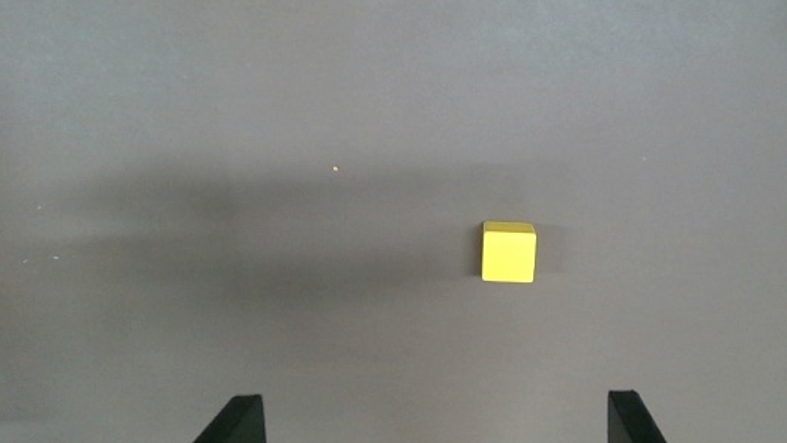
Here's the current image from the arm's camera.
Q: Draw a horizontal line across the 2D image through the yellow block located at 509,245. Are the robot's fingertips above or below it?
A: Below
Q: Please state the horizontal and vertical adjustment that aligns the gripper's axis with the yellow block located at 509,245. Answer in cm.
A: 4.7 centimetres right / 3.5 centimetres down
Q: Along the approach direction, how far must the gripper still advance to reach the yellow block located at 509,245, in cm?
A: 38.1 centimetres
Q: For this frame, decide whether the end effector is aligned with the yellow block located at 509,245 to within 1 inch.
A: No
